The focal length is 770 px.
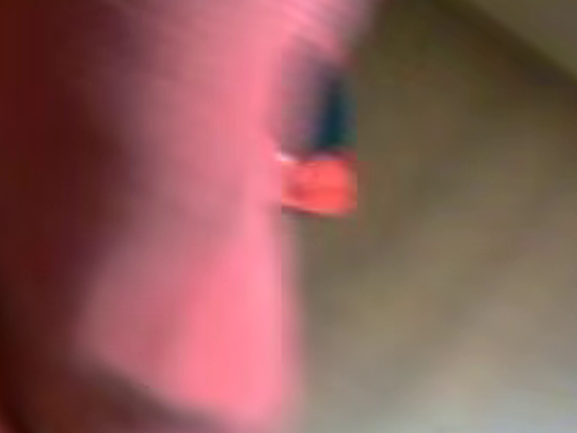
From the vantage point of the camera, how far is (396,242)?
21.65 inches

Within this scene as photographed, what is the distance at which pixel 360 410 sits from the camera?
1.516 feet

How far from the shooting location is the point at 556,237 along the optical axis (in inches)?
23.90

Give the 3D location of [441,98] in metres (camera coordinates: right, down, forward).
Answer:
(0.120, -0.097, 0.663)

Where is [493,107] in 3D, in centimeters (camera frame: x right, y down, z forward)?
(16.3, -9.0, 67.6)

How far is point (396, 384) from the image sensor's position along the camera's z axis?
0.482 meters

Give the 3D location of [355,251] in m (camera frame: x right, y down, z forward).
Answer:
(0.042, 0.024, 0.531)

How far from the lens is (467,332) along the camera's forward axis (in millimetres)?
525

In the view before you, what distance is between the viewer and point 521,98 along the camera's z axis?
2.290ft

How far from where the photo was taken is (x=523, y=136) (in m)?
0.668

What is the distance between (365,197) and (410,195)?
0.122 ft

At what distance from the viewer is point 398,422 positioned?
467 millimetres

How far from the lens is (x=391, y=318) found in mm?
510

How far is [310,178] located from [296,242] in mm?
45
